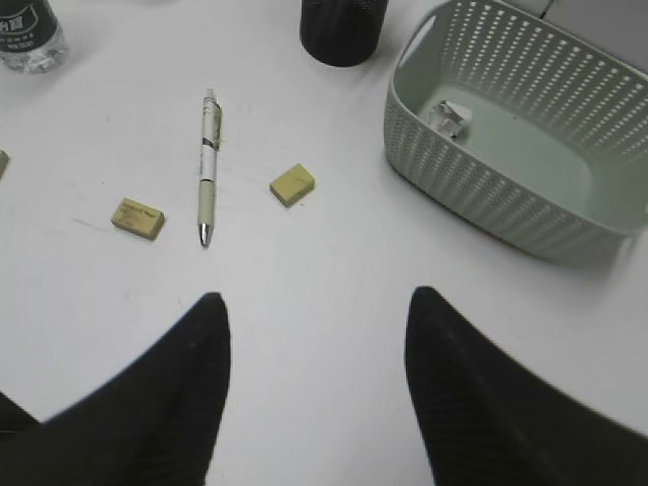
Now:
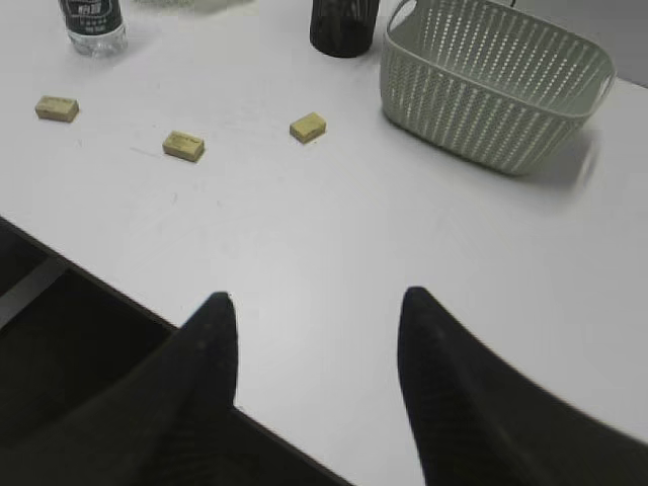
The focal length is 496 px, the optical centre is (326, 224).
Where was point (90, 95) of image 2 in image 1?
[22, 134]
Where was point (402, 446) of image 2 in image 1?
out of view
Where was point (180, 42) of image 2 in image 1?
[135, 42]
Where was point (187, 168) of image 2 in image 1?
[143, 249]
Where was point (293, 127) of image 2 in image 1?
[273, 187]
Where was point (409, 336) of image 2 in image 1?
on the gripper
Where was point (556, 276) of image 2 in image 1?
hidden
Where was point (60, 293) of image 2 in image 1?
hidden
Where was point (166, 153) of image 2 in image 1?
[117, 227]
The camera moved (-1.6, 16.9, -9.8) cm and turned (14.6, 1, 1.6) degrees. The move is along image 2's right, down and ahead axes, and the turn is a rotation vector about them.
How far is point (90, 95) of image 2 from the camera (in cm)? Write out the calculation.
In image 1: (22, 134)
Lens distortion: small
With the camera's turn undone = (22, 134) rotated by (-14.6, -1, -1.6) degrees = (13, 270)
Shift in y = 270 - 95 = 175 px
Pixels from centre = 270 - 224 = 46 px
Depth = (focal length × move down - pixels from centre × move ahead) / shift = (496 × 16.9 - 46 × (-9.8)) / 175 = (8382.4 - (-450.8)) / 175 = 8833.2 / 175 = 50.5 cm
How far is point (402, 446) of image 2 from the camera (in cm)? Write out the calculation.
In image 1: out of view, so can't triangulate
Depth by eye ≈ 32.5 cm
